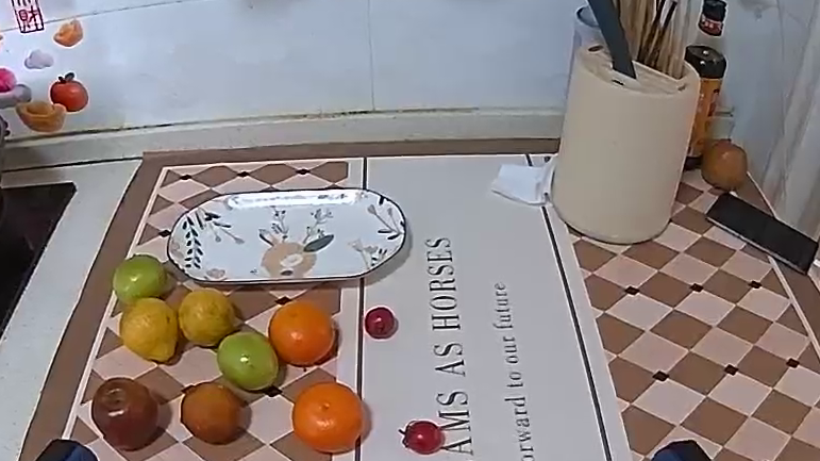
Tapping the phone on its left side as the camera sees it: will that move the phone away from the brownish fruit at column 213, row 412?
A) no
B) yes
B
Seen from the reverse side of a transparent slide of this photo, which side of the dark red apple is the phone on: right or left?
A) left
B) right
A
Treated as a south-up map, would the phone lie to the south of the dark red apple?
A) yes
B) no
A
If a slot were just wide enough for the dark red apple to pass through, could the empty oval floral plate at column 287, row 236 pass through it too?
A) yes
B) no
B
